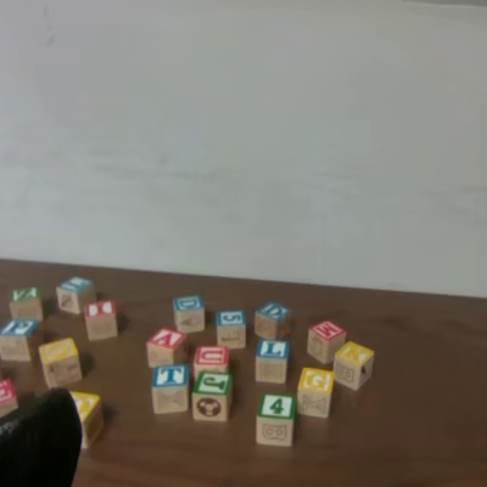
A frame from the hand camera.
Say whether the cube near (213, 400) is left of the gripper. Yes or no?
Yes.

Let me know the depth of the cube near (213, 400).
Approx. 401 millimeters.

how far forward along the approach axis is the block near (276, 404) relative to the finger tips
Approx. 234 millimeters.

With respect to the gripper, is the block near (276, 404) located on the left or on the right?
Left.

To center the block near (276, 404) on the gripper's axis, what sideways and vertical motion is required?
26 millimeters to the left, 206 millimeters down.

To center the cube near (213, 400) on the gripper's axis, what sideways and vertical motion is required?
81 millimeters to the left, 208 millimeters down.

